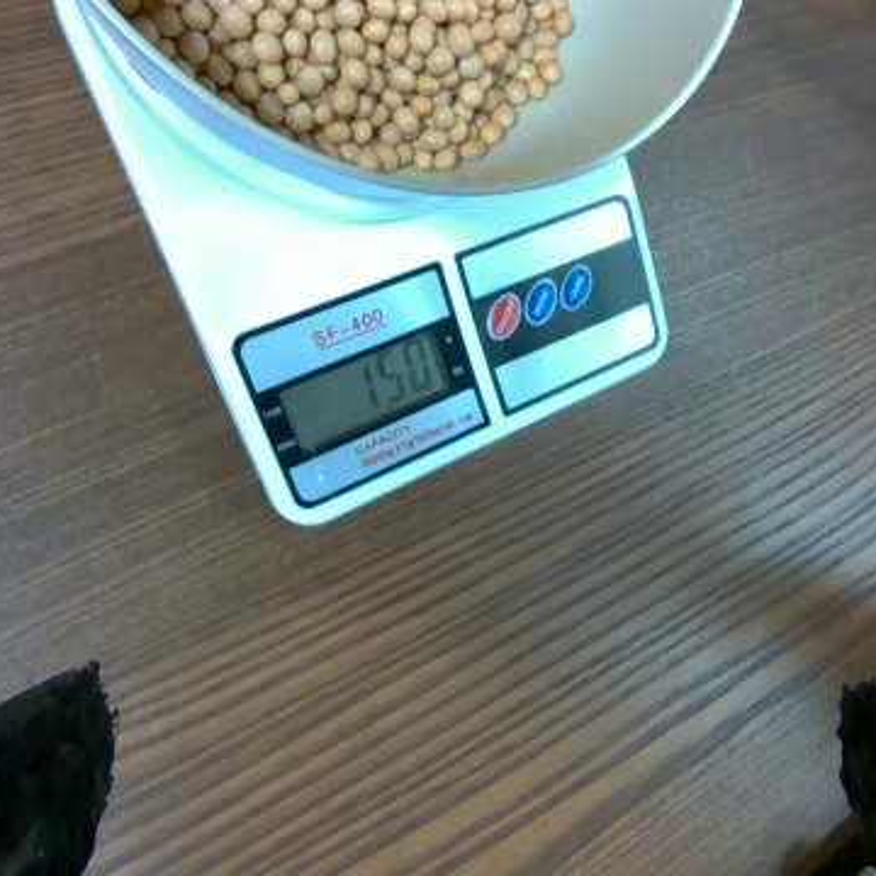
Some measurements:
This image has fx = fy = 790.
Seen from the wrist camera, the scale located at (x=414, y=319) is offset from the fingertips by 0.025 m left.
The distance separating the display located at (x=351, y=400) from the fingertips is 0.157 m.
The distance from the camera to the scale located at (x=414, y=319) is 0.243 m.
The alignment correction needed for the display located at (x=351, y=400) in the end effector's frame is 0.043 m left and 0.022 m down.
